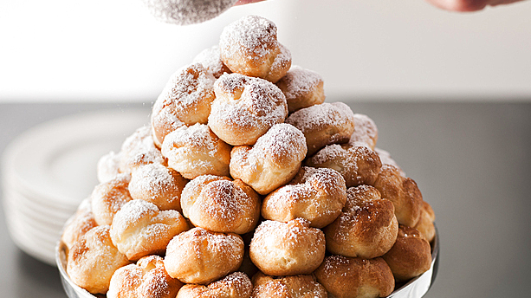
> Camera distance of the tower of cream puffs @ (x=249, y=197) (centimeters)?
roughly 73.3 centimeters
